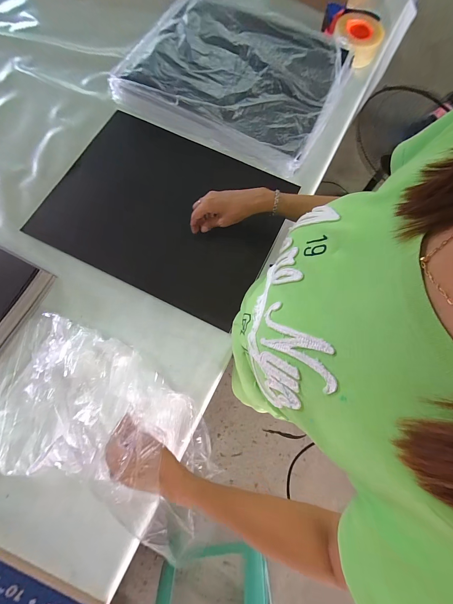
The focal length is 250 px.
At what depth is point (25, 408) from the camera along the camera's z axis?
19.09 inches

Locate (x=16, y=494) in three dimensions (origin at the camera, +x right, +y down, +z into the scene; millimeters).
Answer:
(-357, 329, 469)

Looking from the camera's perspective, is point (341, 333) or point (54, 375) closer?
point (341, 333)

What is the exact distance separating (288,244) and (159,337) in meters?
0.340

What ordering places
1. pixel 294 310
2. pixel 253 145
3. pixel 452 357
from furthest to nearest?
1. pixel 253 145
2. pixel 294 310
3. pixel 452 357

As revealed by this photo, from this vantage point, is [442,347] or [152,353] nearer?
[442,347]

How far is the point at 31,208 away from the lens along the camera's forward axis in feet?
1.943

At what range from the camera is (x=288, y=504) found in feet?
1.106

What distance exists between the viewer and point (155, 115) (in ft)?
2.052

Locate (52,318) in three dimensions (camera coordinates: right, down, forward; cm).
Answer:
(-32.9, 3.1, 49.9)

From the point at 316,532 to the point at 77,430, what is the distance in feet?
1.231

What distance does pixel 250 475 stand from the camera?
125.4 cm

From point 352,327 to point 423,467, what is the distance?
87 millimetres

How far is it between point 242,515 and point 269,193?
0.461m

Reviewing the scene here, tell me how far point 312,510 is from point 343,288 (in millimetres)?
308

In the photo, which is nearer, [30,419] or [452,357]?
[452,357]

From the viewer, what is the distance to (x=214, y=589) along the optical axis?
1245mm

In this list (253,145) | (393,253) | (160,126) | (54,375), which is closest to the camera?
(393,253)

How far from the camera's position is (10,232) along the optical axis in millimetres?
577

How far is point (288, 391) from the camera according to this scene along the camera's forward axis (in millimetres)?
227

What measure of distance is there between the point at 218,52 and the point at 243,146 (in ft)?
0.963

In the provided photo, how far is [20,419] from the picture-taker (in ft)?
1.579

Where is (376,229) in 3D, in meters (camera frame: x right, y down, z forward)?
(0.119, -0.058, 0.191)
